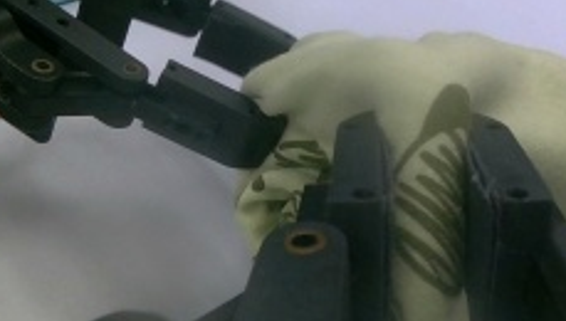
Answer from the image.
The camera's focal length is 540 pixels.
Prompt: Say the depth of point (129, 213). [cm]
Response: About 23.7 cm

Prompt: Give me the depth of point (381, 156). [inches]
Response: About 3.5 in

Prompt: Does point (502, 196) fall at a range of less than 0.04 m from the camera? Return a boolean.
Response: False

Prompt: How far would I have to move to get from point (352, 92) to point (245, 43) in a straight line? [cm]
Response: About 10.2 cm

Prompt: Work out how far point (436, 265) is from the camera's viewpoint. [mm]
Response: About 86 mm

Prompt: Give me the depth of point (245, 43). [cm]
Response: About 20.2 cm

